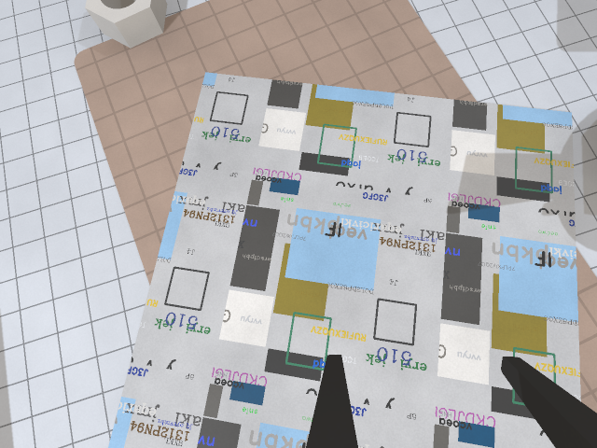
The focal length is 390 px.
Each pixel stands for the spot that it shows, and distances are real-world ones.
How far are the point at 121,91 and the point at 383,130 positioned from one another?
0.514ft

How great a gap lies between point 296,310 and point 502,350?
0.325 feet

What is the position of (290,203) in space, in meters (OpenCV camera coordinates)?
(-0.004, -0.011, 0.209)

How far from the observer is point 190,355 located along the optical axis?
19.0 cm

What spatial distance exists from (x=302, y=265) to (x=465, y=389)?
0.095 meters

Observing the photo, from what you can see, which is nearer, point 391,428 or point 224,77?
point 391,428

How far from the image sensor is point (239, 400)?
183 mm

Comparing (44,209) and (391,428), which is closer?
(391,428)

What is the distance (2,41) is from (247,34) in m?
0.158

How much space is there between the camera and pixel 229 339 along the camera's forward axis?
19.1 centimetres

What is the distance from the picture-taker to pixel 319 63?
23.3cm

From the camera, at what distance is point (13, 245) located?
0.211 meters

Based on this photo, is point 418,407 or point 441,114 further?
point 441,114

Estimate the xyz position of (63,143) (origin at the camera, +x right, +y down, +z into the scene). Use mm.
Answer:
(-136, -47, 227)

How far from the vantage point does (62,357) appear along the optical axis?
194 millimetres

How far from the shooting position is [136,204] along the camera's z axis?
0.213m

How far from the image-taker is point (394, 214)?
205 mm
